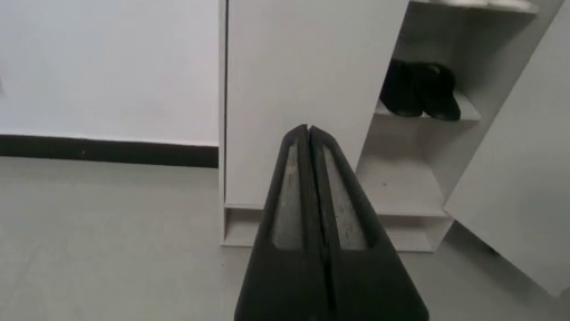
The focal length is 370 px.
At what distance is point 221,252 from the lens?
780mm

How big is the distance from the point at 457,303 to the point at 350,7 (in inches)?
25.55

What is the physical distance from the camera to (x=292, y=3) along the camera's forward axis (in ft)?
1.49

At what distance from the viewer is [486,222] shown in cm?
68.7

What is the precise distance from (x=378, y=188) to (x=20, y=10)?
808 millimetres

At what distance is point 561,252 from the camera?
59.5 centimetres

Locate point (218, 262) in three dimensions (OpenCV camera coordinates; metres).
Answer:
(-0.140, 0.212, 0.761)

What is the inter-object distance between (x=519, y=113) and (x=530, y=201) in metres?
0.15

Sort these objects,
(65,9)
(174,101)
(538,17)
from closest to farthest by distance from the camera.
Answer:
1. (538,17)
2. (65,9)
3. (174,101)

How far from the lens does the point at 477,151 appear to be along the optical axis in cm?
65.4

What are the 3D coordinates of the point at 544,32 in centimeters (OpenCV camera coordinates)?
(37.4, -18.4, 52.3)

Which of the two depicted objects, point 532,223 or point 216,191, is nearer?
point 532,223

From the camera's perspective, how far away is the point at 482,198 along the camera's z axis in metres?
0.68

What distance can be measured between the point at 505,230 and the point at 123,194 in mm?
811

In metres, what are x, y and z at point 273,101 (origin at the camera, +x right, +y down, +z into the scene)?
(-0.017, -0.088, 0.544)

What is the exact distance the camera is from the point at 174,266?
74.3 centimetres

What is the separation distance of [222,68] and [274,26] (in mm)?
91

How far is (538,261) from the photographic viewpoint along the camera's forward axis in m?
0.63

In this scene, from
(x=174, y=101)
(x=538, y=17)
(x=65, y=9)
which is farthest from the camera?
(x=174, y=101)

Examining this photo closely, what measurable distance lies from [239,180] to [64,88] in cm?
48.6

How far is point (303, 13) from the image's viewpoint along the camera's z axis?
1.517 ft

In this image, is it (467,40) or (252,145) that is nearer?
(252,145)
